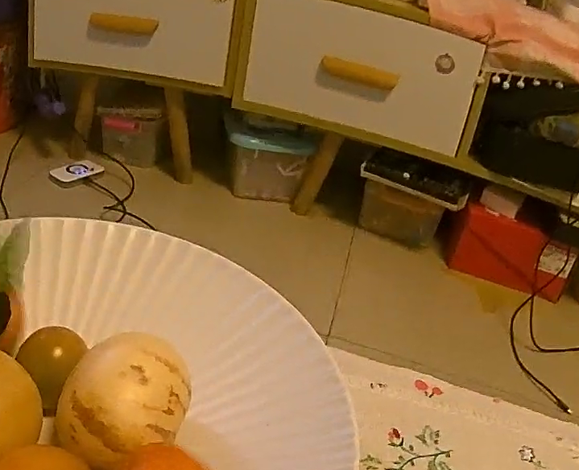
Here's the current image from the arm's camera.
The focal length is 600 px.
Camera-to-point at x=179, y=101 range? (in inches)

41.0

What distance is there between the point at x=393, y=450 and the point at x=62, y=452? (in inches)

5.3

What's the length of the vector from the point at x=179, y=101 to the point at x=408, y=57? (in inches)

16.0

i need the depth for the point at x=510, y=443
(in inches)

9.9

